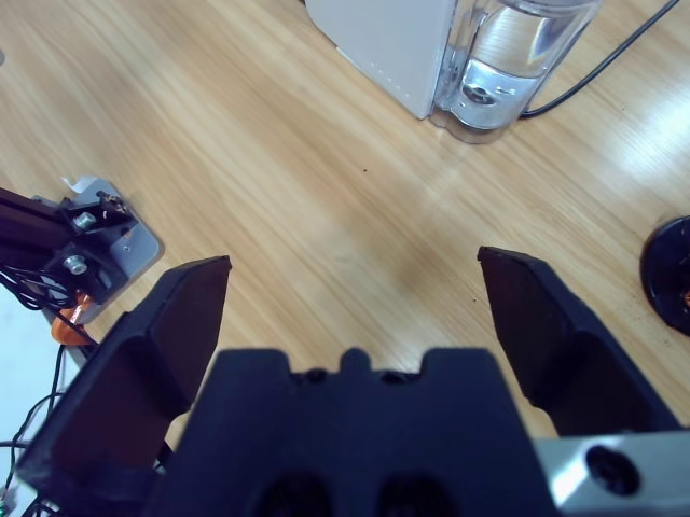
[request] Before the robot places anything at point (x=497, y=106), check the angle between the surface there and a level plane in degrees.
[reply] 88
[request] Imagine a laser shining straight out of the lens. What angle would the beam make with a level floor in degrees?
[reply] 77
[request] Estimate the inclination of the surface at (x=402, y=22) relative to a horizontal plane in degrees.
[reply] 90
